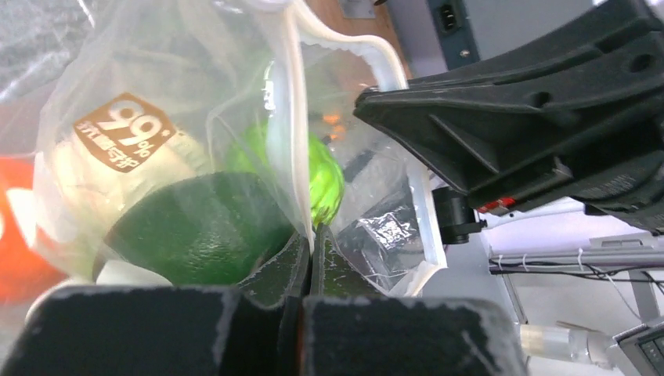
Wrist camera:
1. distance camera the spot at (548, 345)
29.4 in.
2. What depth does the camera see the spot at (599, 262) at?
26.4 in.
3. If I drew a straight line from the spot at (654, 164) to the spot at (662, 189), how long would it be?
1.8 in.
4. Which one is deeper in the image, the spot at (662, 189) or the spot at (20, 82)?
The spot at (20, 82).
5. Which is further into the scene, the spot at (248, 340) or the spot at (654, 164)?
The spot at (654, 164).
6. The spot at (640, 317): less than 10 in from camera? Return a boolean.
False
7. How far is the spot at (548, 345) from the spot at (20, 82)?
38.9 in.
